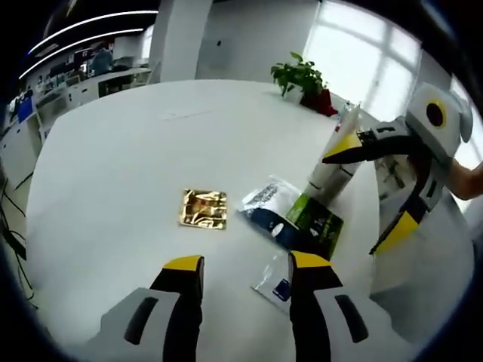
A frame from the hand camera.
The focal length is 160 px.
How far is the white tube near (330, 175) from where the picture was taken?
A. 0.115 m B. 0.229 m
B

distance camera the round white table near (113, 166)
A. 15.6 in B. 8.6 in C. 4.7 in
B

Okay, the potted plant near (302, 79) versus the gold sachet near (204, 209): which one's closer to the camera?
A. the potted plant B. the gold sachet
B

